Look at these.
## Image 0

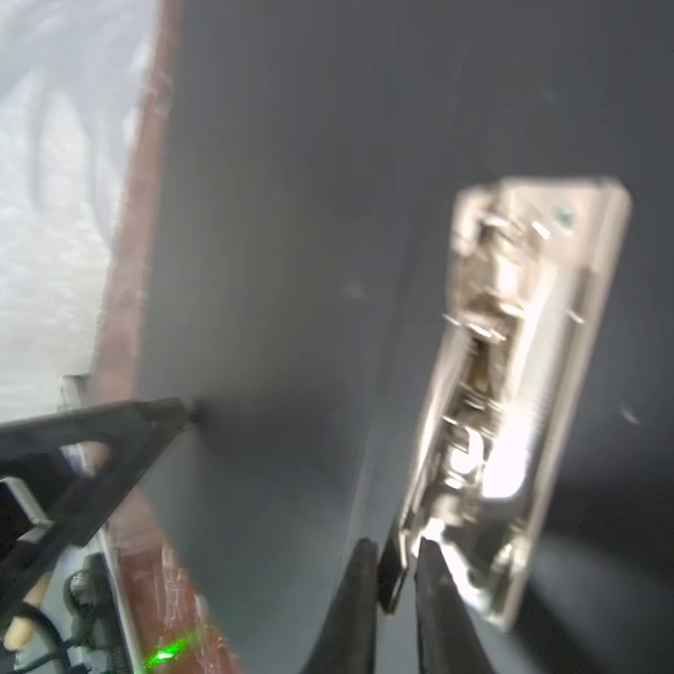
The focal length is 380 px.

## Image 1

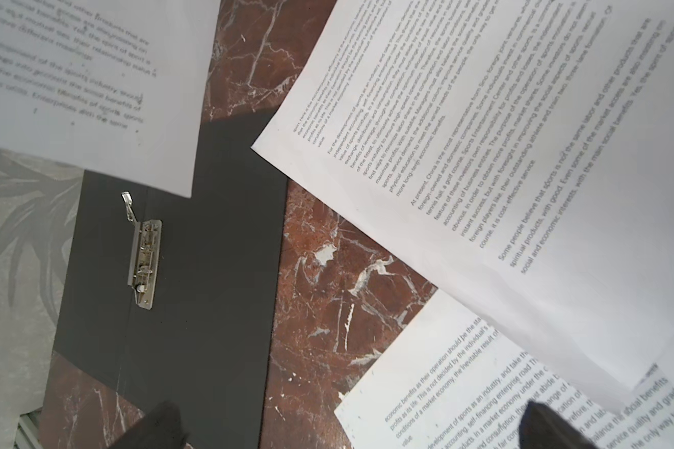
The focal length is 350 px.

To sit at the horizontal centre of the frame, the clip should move right.
